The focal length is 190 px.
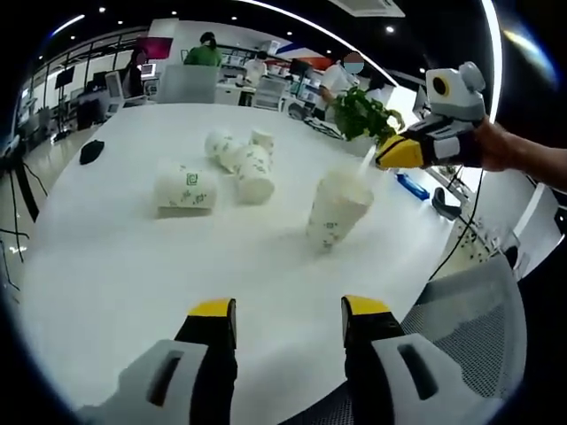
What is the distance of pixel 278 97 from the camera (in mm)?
2639

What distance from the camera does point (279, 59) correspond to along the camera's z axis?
12.494 feet

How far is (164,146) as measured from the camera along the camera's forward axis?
1.239ft

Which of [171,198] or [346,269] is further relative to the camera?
[346,269]

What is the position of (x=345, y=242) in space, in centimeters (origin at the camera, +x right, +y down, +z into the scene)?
(9.5, 5.2, 30.1)

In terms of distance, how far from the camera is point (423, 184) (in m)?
0.928

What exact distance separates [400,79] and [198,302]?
636.2cm

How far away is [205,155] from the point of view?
39.5cm

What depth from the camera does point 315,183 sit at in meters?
0.434

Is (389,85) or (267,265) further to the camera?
(389,85)

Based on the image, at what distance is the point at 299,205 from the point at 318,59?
616.7cm

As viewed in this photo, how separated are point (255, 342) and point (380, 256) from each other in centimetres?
25.1

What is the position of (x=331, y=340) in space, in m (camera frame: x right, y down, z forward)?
(0.048, 0.142, 0.166)

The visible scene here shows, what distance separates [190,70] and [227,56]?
3403mm

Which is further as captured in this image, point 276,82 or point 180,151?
point 276,82

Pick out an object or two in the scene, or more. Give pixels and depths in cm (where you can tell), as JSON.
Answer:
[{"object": "potted plant", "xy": [362, 112], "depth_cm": 64.0}, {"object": "mesh office chair", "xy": [479, 310]}, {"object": "wide round white table", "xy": [106, 266]}]

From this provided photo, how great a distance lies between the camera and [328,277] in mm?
235

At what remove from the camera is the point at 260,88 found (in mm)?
2443
